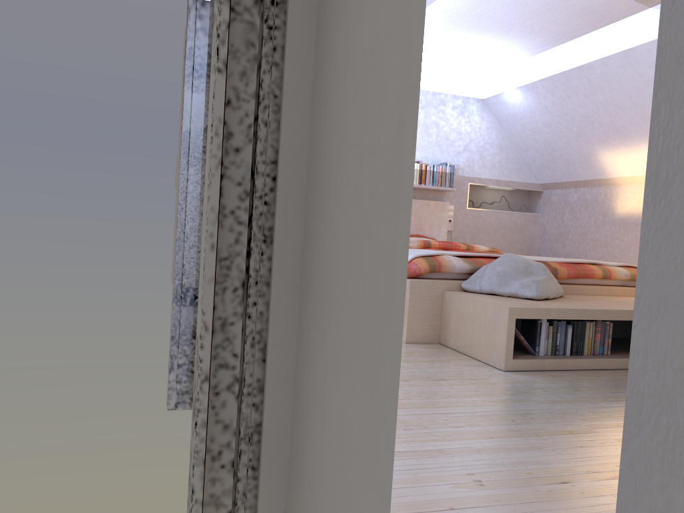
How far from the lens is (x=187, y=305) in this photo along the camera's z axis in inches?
75.3

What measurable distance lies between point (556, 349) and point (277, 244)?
2.31 m

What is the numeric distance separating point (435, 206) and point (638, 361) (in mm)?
5867

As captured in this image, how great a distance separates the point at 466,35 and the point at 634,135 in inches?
69.9

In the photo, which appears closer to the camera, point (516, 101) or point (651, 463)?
point (651, 463)

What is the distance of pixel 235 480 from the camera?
43.2 inches

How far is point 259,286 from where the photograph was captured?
1076 millimetres

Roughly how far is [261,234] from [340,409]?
384 mm

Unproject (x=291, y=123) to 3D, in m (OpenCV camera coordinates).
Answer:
(-0.09, -0.23, 1.04)

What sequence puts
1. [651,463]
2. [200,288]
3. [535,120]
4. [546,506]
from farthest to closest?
1. [535,120]
2. [546,506]
3. [200,288]
4. [651,463]

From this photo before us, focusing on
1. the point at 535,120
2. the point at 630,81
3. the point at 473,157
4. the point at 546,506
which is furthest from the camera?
the point at 473,157

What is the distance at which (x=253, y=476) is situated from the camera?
3.60 feet

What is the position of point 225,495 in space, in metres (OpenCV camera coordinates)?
(-0.21, 0.44, 1.08)

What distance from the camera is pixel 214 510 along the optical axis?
107cm

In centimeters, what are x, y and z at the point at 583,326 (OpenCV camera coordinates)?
(123, 36, 301)

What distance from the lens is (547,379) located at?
2691mm

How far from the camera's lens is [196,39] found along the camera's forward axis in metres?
1.87

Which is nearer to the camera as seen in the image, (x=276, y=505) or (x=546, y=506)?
(x=276, y=505)

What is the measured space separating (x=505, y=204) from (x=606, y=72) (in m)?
2.43

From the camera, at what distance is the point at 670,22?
76cm

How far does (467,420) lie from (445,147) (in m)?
5.05

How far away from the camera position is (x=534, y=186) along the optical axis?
7.07 m
